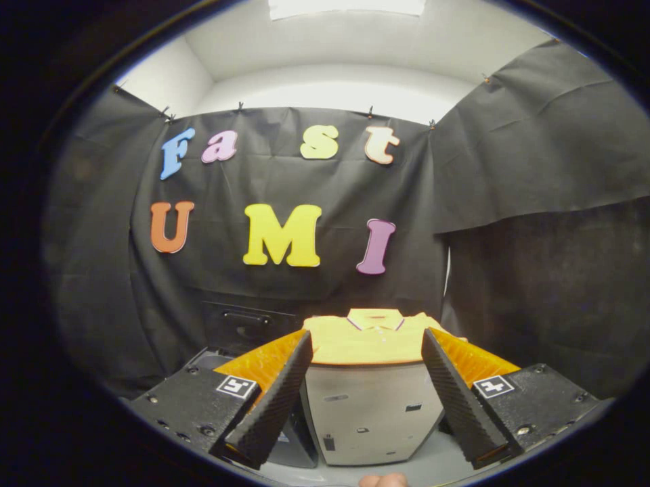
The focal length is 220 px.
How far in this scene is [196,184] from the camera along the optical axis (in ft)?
3.374

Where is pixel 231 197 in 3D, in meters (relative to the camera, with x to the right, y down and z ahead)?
(-0.482, -0.262, 1.010)

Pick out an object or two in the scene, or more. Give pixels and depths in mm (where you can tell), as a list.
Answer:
- folded yellow polo shirt (367, 341): 459 mm
- pale floor strip (418, 467)

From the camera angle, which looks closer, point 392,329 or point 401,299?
point 392,329

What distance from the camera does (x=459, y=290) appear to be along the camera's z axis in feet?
2.648

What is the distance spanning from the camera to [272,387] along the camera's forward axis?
2.96 inches

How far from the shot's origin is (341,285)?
1018 mm

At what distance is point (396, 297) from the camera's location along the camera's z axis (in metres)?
1.012

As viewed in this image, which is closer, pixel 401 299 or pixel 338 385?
pixel 338 385

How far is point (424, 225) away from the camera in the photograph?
98.6 cm

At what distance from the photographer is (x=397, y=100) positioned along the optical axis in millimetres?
1103

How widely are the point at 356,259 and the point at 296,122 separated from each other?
932mm

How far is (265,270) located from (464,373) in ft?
3.286

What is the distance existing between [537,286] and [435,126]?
3.699 feet

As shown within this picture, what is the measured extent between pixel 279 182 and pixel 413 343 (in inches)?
37.32

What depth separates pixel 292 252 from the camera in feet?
3.273

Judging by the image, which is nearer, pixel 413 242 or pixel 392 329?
pixel 392 329

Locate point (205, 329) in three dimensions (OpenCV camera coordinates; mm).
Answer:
(-474, 359, 667)
